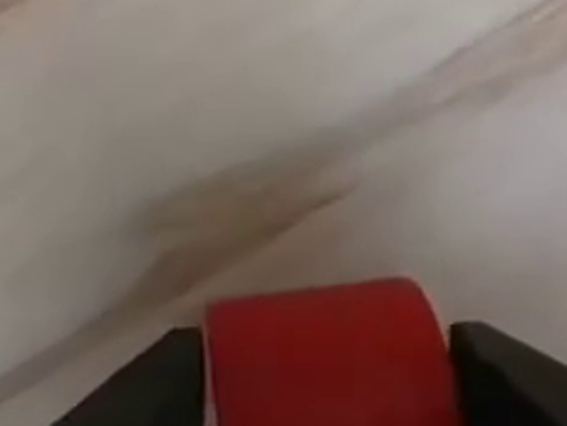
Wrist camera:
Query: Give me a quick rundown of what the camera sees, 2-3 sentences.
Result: A red block-like object sits at the bottom of the view, between two dark gripper fingers. Behind it is a pale surface with brownish diagonal streaks. The image is fairly blurry and nothing else is in view.
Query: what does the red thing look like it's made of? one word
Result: Plastic
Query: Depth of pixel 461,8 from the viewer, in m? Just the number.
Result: 0.116
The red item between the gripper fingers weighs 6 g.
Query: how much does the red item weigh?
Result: The red item weighs 6 g.
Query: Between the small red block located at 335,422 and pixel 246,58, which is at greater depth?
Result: pixel 246,58
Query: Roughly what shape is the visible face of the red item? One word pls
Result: Rectangular
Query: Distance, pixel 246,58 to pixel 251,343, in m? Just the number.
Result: 0.041
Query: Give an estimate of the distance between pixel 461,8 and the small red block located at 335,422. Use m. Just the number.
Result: 0.061
